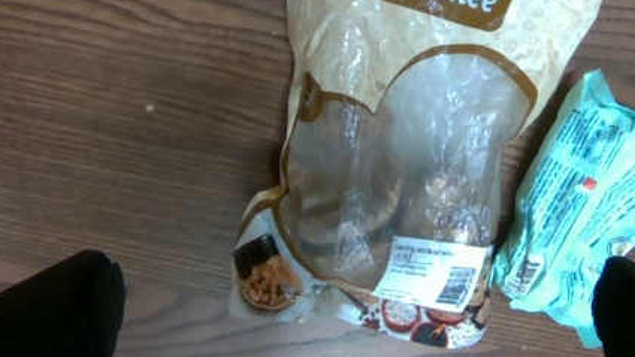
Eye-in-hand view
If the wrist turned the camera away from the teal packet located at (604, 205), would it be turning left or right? Left.
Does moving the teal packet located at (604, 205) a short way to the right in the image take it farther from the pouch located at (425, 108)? Yes.
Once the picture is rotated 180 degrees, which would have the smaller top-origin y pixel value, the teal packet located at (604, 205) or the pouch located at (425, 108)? The teal packet.
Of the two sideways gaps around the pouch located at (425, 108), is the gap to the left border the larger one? Yes.
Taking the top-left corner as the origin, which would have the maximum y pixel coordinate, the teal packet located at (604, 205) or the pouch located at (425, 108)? The teal packet.
